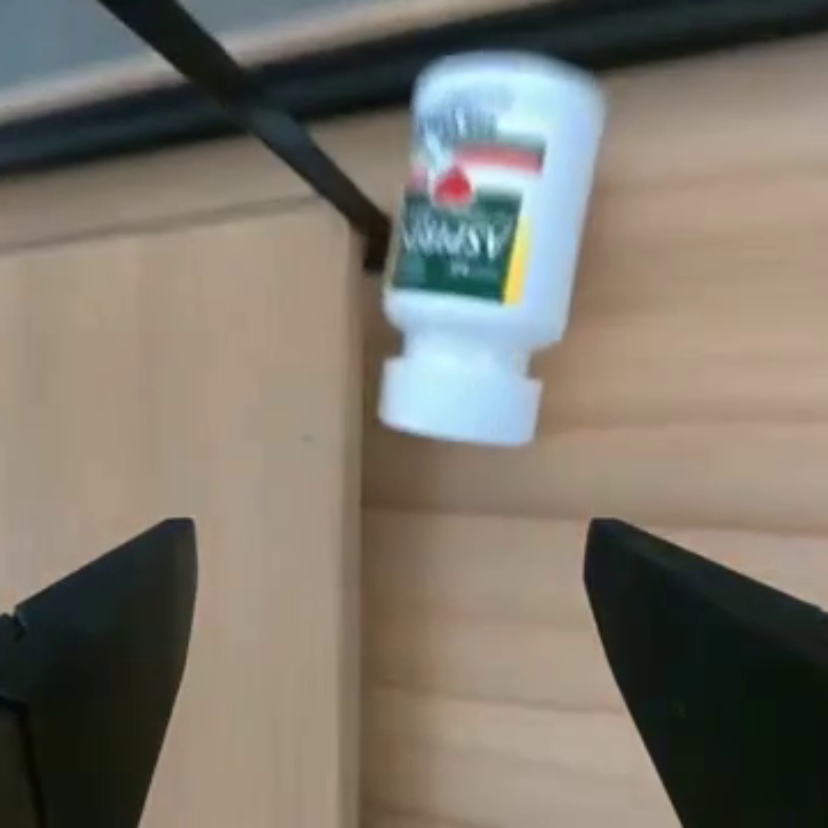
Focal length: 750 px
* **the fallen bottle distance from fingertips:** 0.102m.
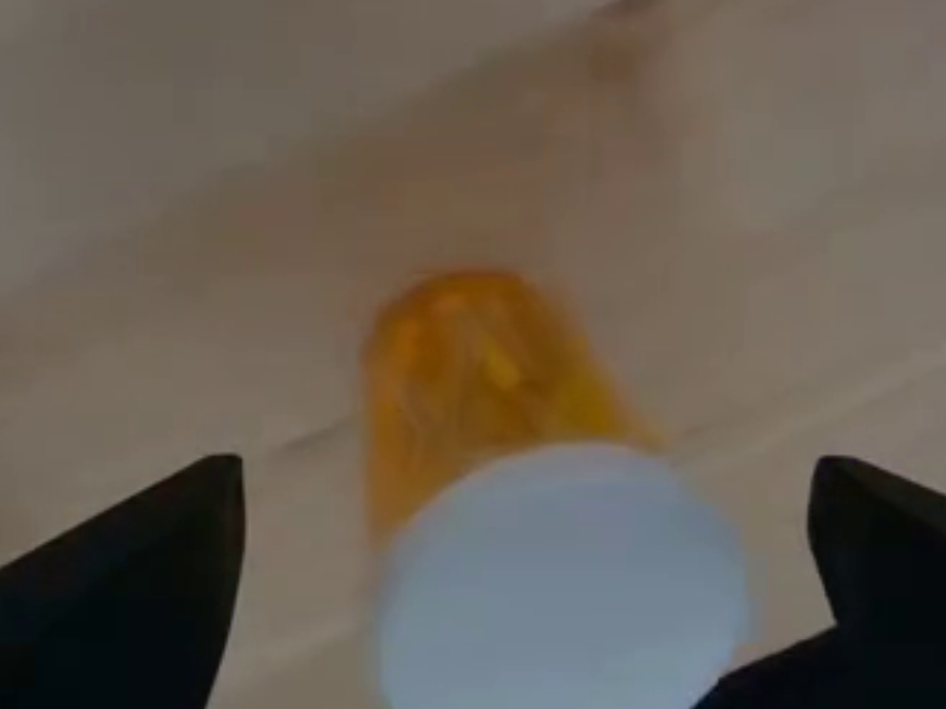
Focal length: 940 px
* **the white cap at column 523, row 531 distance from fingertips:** 0.007m.
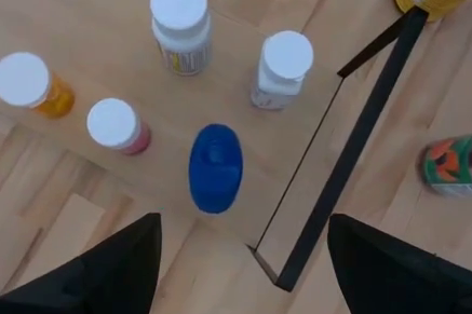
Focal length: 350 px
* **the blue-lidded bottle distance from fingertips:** 0.149m.
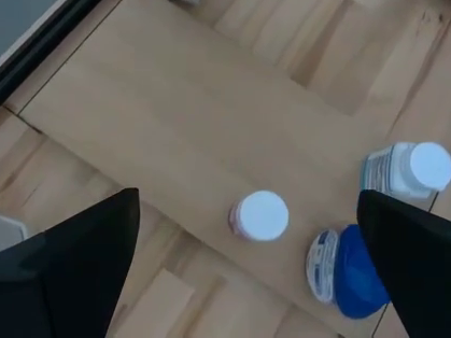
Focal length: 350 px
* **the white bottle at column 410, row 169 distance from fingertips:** 0.227m.
